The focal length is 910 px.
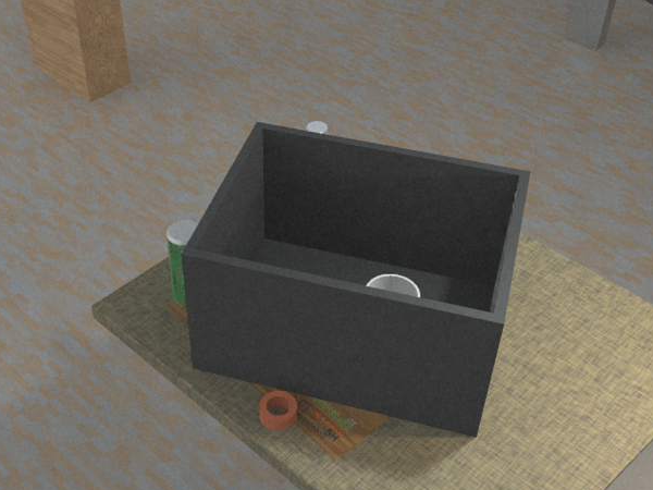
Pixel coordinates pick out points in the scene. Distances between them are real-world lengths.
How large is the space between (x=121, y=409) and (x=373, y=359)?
1.330 metres

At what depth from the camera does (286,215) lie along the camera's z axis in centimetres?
143.1

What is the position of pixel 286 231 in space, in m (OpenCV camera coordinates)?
(-0.064, -0.022, 1.454)

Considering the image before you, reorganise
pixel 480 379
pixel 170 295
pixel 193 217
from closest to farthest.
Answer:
pixel 480 379 → pixel 170 295 → pixel 193 217

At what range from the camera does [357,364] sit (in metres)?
1.176

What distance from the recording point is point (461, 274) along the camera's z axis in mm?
1417

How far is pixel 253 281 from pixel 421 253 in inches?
14.61

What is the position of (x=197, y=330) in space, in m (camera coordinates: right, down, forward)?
(-0.173, 0.115, 1.218)

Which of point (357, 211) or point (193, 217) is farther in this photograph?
point (193, 217)

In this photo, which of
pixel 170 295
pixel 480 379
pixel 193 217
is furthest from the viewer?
pixel 193 217

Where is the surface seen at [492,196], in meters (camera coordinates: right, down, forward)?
(0.235, -0.069, 1.304)

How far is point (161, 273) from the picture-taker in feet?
4.638

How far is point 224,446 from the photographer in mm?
2253

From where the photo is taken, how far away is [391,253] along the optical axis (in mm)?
1426

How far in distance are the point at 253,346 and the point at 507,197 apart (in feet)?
1.368

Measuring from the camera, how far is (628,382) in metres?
1.287

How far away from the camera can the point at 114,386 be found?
2379 millimetres

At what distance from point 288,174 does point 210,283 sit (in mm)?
289

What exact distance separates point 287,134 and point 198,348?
336mm

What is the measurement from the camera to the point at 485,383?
3.724 feet

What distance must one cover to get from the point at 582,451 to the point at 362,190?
0.475 m

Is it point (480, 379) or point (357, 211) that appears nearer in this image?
point (480, 379)
